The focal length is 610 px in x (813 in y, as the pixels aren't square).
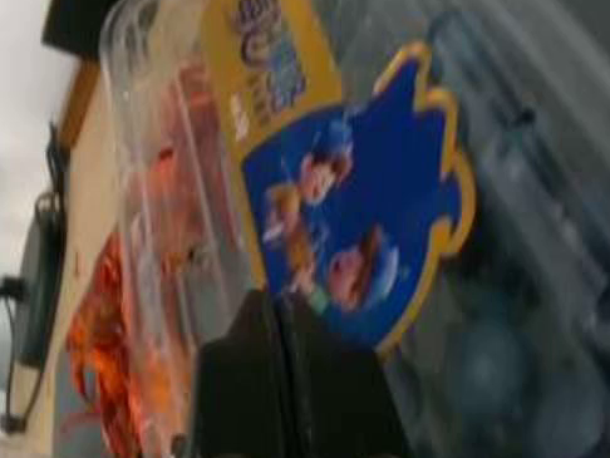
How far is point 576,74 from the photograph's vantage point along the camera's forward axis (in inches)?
6.11

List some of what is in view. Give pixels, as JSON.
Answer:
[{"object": "raised clear lid", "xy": [270, 141]}]

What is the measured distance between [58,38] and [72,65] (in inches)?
7.55

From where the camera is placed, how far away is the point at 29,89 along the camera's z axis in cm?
65.6

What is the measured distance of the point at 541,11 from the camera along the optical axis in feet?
0.56

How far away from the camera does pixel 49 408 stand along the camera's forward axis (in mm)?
594

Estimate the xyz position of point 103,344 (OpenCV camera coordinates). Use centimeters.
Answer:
(-13.2, 5.7, 38.2)

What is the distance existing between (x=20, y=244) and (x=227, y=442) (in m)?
0.87

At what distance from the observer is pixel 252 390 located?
10.8cm

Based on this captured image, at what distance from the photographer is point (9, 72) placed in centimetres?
63.6

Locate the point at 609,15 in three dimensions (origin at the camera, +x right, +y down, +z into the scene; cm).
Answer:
(7.0, -3.6, 15.5)

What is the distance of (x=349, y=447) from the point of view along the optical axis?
0.10m

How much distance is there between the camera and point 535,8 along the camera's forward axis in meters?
0.17

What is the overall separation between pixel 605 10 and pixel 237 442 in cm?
11.8

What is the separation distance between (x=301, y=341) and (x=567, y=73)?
0.281ft
